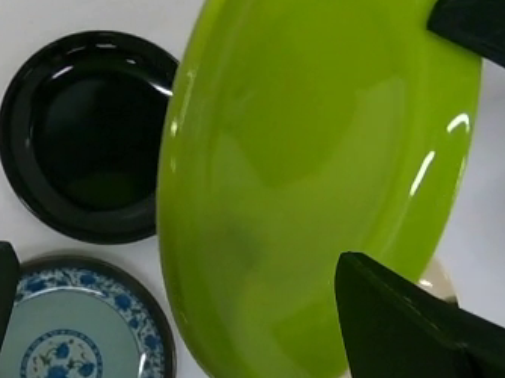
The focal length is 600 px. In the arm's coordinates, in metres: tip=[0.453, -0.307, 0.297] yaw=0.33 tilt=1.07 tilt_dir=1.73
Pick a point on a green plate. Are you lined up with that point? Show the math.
Green plate: pixel (319, 127)
Spot straight below the gripper: (172, 259)
Error right in the image ≈ 0.051 m
Error up in the image ≈ 0.044 m
Image right, in the arm's axes = (cos(yaw), sin(yaw)) = (cos(0.33), sin(0.33)) = (0.946, 0.324)
Image up, in the arm's axes = (-sin(yaw), cos(yaw)) = (-0.324, 0.946)
Move = error right × image right + error up × image up = 0.051 × (0.946, 0.324) + 0.044 × (-0.324, 0.946) = (0.034, 0.058) m
Goal = tip + move = (0.453, -0.307) + (0.034, 0.058) = (0.487, -0.249) m
Distance to move = √(0.034² + 0.058²) = 0.067 m
Lined up (within 0.02 m)? 0.067 ≥ 0.02, so no
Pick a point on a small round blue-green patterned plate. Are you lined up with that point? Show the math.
Small round blue-green patterned plate: pixel (83, 377)
Spot straight below the gripper: (172, 259)
Error right in the image ≈ 0.016 m, after correcting for the viewing angle (in raw pixels, the point is left of the landing spot)
Error up in the image ≈ -0.066 m
Image right, in the arm's axes = (cos(yaw), sin(yaw)) = (cos(0.33), sin(0.33)) = (0.946, 0.324)
Image up, in the arm's axes = (-sin(yaw), cos(yaw)) = (-0.324, 0.946)
Move = error right × image right + error up × image up = 0.016 × (0.946, 0.324) + (-0.066) × (-0.324, 0.946) = (0.037, -0.057) m
Goal = tip + move = (0.453, -0.307) + (0.037, -0.057) = (0.490, -0.364) m
Distance to move = √(0.037² + (-0.057)²) = 0.068 m
Lined up (within 0.02 m)? 0.068 ≥ 0.02, so no
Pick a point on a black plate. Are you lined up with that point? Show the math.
Black plate: pixel (83, 105)
Spot straight below the gripper: (172, 259)
Error right in the image ≈ 0.005 m, after correcting for the viewing angle (in raw pixels, the point is left of the landing spot)
Error up in the image ≈ 0.121 m
Image right, in the arm's axes = (cos(yaw), sin(yaw)) = (cos(0.33), sin(0.33)) = (0.946, 0.324)
Image up, in the arm's axes = (-sin(yaw), cos(yaw)) = (-0.324, 0.946)
Move = error right × image right + error up × image up = 0.005 × (0.946, 0.324) + 0.121 × (-0.324, 0.946) = (-0.034, 0.116) m
Goal = tip + move = (0.453, -0.307) + (-0.034, 0.116) = (0.419, -0.191) m
Distance to move = √((-0.034)² + 0.116²) = 0.121 m
Lined up (within 0.02 m)? 0.121 ≥ 0.02, so no
